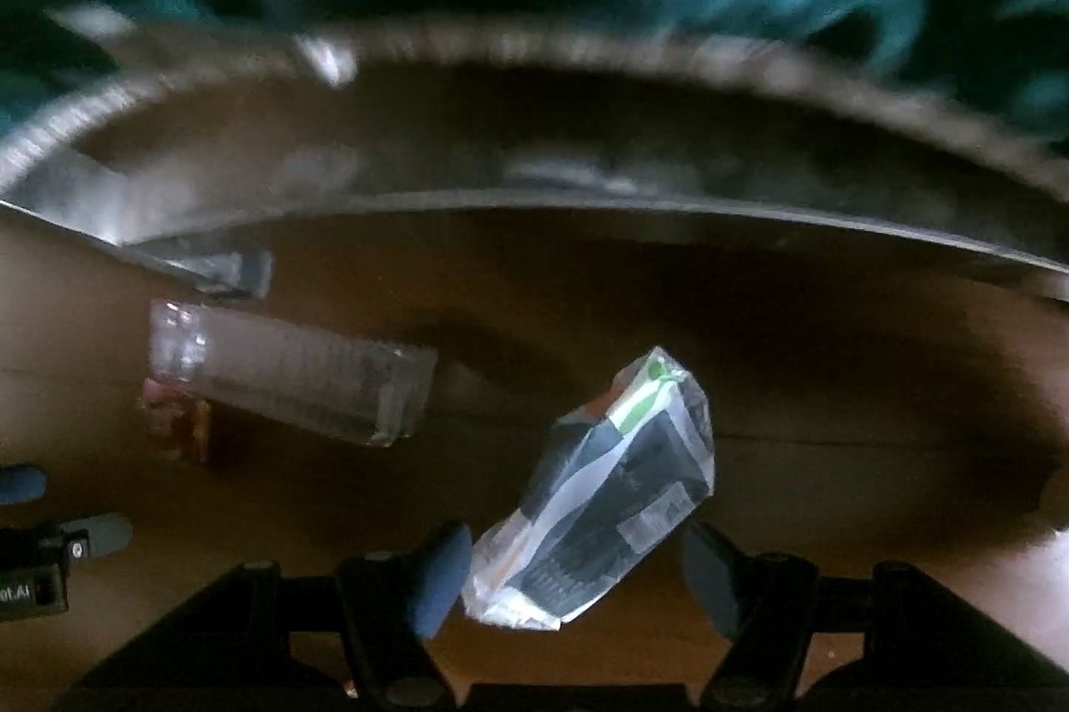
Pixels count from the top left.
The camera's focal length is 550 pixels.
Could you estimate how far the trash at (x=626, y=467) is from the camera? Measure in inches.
7.9
